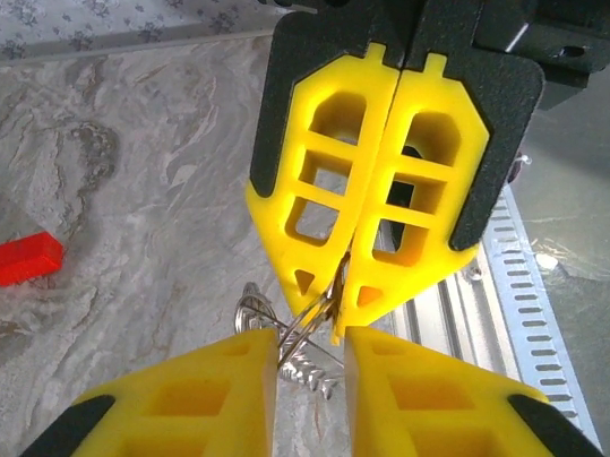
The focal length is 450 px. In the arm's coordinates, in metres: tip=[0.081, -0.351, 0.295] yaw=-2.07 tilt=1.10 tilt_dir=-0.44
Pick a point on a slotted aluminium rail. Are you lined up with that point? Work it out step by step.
Slotted aluminium rail: pixel (524, 300)
Going straight down, the gripper lands: below the picture
Gap right in the picture ≈ 0.144 m
Gap up in the picture ≈ 0.117 m
Picture right, in the arm's axes = (cos(yaw), sin(yaw)) = (cos(-2.07), sin(-2.07)) = (-0.479, -0.878)
Picture up, in the arm's axes = (-sin(yaw), cos(yaw)) = (0.878, -0.479)
Move = gap right × picture right + gap up × picture up = 0.144 × (-0.479, -0.878) + 0.117 × (0.878, -0.479) = (0.034, -0.182) m
New position = tip + move = (0.081, -0.351) + (0.034, -0.182) = (0.115, -0.533) m
Length of the move = √(0.034² + (-0.182)²) = 0.185 m
Lined up (within 0.02 m)? 0.185 ≥ 0.02, so no
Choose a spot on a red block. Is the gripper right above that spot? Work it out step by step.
Red block: pixel (7, 259)
Going straight down, the gripper lands: below the picture
Gap right in the picture ≈ -0.314 m
Gap up in the picture ≈ 0.164 m
Picture right, in the arm's axes = (cos(yaw), sin(yaw)) = (cos(-2.07), sin(-2.07)) = (-0.479, -0.878)
Picture up, in the arm's axes = (-sin(yaw), cos(yaw)) = (0.878, -0.479)
Move = gap right × picture right + gap up × picture up = -0.314 × (-0.479, -0.878) + 0.164 × (0.878, -0.479) = (0.294, 0.197) m
New position = tip + move = (0.081, -0.351) + (0.294, 0.197) = (0.375, -0.154) m
Length of the move = √(0.294² + 0.197²) = 0.354 m
Lined up (within 0.02 m)? 0.354 ≥ 0.02, so no
